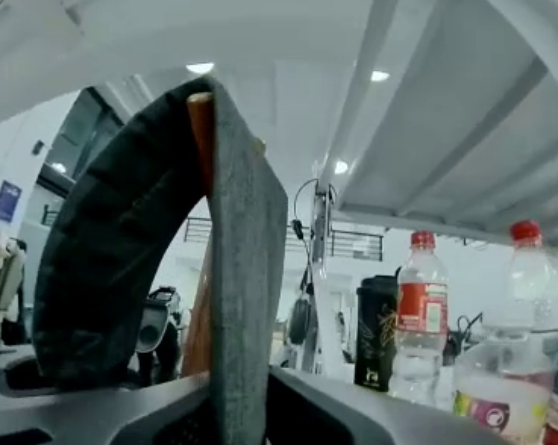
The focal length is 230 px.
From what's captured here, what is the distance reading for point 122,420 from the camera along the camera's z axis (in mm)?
43

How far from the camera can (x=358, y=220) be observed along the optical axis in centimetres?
58.5

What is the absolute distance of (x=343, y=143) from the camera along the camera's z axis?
44.9 centimetres

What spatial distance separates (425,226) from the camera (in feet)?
2.010

